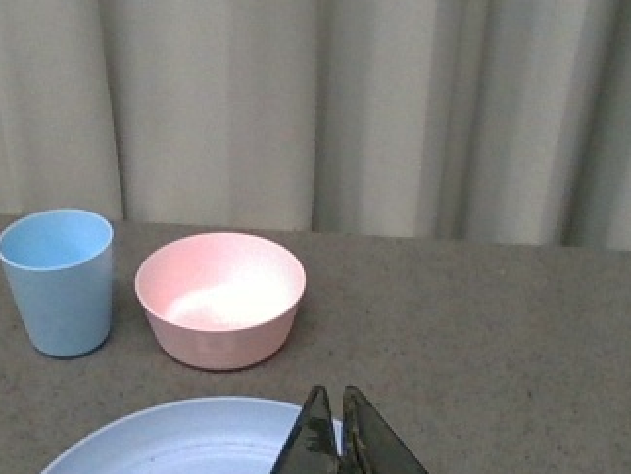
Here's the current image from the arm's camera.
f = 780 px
Input: Now find how far the spot at pixel column 502, row 424 is from the spot at pixel column 179, row 463.
1) 59.4 centimetres 2) 35.0 centimetres 3) 20.6 centimetres 4) 100.7 centimetres
Output: 3
Input: Range to the spot at pixel column 357, row 275?
1) 65.2 centimetres 2) 18.6 centimetres 3) 9.9 centimetres 4) 34.8 centimetres
Output: 1
Input: What's the 3D distance the spot at pixel column 500, row 318 to the spot at pixel column 243, row 382?
1) 37.8 centimetres 2) 20.8 centimetres 3) 68.6 centimetres 4) 124.4 centimetres
Output: 2
Input: Order the spot at pixel column 179, row 463 and the spot at pixel column 500, row 318 by distance to the camera: which is closest?
1) the spot at pixel column 500, row 318 2) the spot at pixel column 179, row 463
Output: 2
Input: Can you measure the spot at pixel column 245, row 245 to the spot at pixel column 357, row 275?
1) 1.5 centimetres 2) 2.8 centimetres 3) 10.1 centimetres 4) 5.3 centimetres
Output: 3
Input: Depth ordering question: the spot at pixel column 245, row 245 in front of the spot at pixel column 502, row 424 relative to the camera?
1) No 2) Yes
Output: 1
Input: what is distance of the spot at pixel column 243, row 382 to the camera
1) 30.5 centimetres 2) 91.4 centimetres 3) 52.8 centimetres
Output: 3
